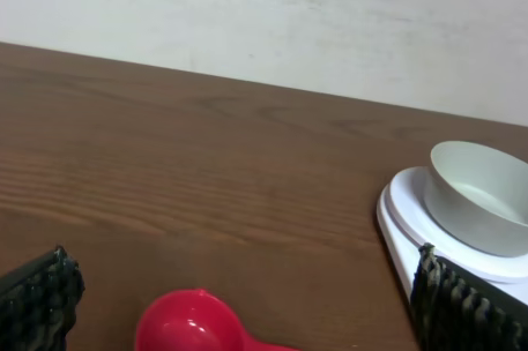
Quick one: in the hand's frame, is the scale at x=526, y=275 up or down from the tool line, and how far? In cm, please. down by 16.3 centimeters
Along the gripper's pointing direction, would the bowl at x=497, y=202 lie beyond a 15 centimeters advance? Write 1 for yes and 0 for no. 1
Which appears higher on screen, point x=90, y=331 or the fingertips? the fingertips
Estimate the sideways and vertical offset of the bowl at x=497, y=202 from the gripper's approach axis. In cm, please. right by 24.4 centimeters, down by 14.3 centimeters
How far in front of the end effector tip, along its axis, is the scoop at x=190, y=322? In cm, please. 9.2 centimeters
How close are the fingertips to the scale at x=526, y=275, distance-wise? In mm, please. 323 millimeters
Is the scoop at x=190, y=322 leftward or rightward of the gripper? left
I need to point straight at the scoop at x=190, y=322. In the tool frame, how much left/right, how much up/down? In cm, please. left by 3.8 centimeters, down by 13.4 centimeters
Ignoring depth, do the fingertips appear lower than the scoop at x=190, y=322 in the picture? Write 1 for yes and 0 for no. 0
